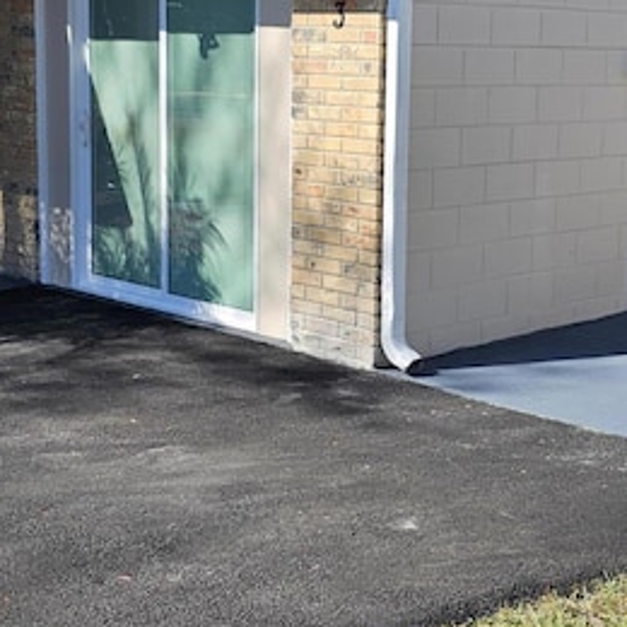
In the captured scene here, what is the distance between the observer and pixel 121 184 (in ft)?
30.3

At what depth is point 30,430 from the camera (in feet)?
21.2

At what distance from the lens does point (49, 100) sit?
9663 millimetres

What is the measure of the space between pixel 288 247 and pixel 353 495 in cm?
268

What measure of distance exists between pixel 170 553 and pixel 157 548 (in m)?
0.07

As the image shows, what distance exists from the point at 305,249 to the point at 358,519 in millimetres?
2764

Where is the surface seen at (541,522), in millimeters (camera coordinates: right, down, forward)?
(876, 800, 5258)

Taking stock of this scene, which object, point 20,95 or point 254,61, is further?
point 20,95

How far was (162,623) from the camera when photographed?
4286 mm

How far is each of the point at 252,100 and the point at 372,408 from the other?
7.31 ft

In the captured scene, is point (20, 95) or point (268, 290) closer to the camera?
point (268, 290)

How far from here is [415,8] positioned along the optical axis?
283 inches

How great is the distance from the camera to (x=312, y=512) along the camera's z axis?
17.5ft

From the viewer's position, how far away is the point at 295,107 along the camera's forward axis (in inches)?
301

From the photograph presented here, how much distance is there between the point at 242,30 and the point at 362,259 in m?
1.67

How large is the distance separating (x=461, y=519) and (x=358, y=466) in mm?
759

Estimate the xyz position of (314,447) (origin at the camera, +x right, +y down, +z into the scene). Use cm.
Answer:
(1, 60, 619)

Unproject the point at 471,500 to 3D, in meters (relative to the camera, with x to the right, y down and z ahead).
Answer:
(0.63, 0.75, 5.50)

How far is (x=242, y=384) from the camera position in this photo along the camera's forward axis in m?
7.25

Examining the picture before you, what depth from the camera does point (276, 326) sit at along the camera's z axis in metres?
8.17
